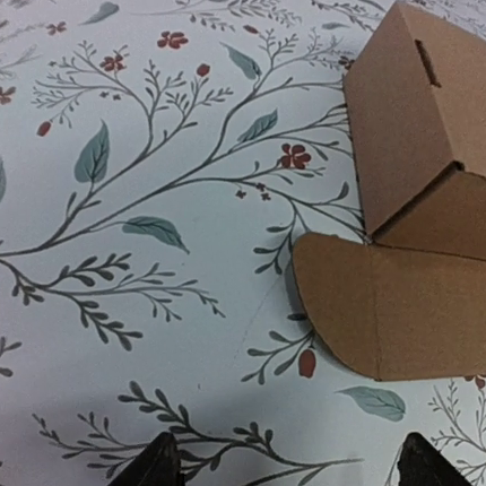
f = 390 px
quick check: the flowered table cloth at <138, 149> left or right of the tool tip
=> left
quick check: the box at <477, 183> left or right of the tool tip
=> right
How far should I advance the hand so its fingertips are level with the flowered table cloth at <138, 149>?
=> approximately 9.3 cm
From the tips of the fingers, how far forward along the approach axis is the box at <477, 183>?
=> approximately 5.7 cm
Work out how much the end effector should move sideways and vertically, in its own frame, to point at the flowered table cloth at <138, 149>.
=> left: 6.4 cm, up: 6.5 cm
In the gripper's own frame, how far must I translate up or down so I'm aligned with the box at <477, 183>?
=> up: 5.9 cm
